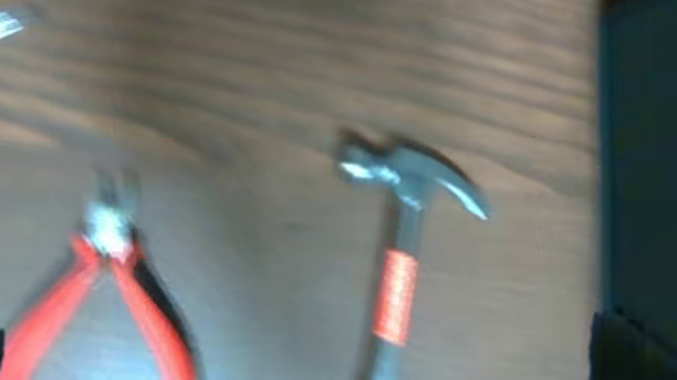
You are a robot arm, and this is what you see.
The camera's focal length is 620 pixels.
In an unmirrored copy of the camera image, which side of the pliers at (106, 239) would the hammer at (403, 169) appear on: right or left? Right
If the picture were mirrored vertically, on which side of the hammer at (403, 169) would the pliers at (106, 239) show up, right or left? Left
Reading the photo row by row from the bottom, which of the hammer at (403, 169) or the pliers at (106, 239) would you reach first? The pliers
